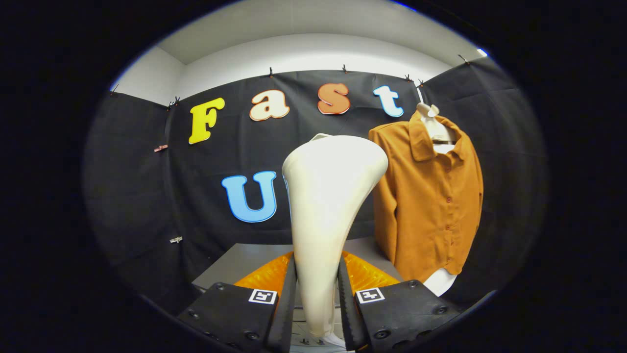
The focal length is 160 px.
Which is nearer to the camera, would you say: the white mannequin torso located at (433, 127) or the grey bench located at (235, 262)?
the white mannequin torso

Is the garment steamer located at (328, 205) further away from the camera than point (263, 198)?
no

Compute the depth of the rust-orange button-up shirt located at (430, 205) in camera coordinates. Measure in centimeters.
about 36.7 cm

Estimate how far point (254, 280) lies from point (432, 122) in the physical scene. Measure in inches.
about 22.5 in

